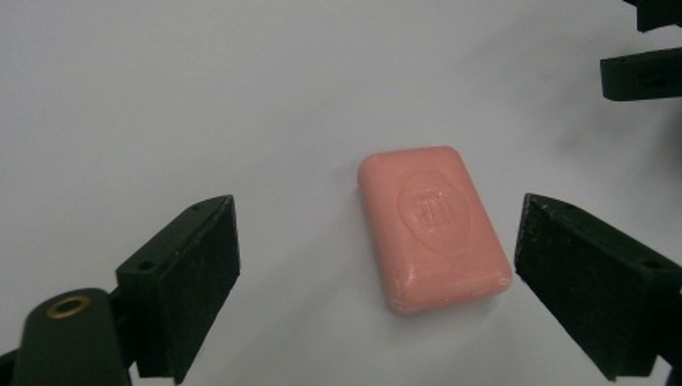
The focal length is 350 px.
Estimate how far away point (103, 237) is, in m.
0.17
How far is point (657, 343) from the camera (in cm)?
6.3
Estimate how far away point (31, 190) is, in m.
0.18
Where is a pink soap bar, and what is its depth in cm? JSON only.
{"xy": [444, 264], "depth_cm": 14.2}
